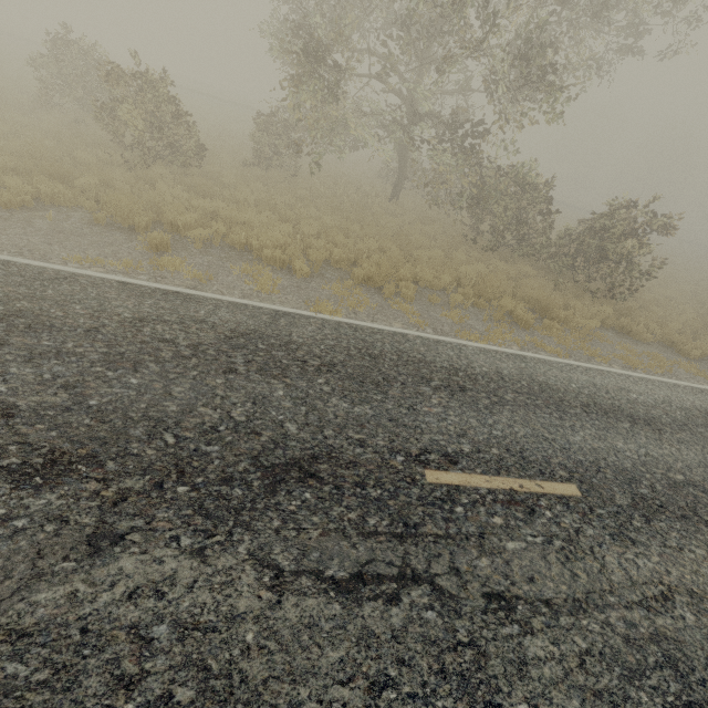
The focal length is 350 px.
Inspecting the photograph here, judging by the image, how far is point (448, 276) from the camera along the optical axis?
34.1 ft

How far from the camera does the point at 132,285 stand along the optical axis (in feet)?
20.1

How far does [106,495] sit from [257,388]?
1.99 meters

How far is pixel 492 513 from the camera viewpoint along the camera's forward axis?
411 cm

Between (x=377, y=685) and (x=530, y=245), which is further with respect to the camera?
(x=530, y=245)

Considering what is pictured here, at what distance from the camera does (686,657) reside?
3.38 metres

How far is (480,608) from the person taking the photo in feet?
10.6

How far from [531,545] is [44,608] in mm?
4379

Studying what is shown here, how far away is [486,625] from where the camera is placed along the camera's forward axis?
124 inches

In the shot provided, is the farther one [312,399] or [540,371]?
[540,371]

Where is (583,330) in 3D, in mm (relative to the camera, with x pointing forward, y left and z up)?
(10172, -6596, 683)

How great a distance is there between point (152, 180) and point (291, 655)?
1262 centimetres

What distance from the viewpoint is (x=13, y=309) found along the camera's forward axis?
191 inches

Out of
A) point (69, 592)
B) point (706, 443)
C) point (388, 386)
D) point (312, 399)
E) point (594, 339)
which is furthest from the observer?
point (594, 339)

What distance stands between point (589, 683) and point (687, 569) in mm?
2296

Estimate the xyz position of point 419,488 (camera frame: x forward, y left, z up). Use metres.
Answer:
(4.12, -0.77, -1.57)

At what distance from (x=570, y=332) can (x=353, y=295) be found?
653 cm

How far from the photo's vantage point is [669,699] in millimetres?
3068

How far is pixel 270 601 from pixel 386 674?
1.04m

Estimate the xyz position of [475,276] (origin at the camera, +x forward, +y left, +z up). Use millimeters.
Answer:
(11273, -3858, 2484)

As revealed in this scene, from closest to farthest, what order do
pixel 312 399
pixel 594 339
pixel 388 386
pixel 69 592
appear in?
pixel 69 592 → pixel 312 399 → pixel 388 386 → pixel 594 339

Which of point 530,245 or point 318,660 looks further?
point 530,245

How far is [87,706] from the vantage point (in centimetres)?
221
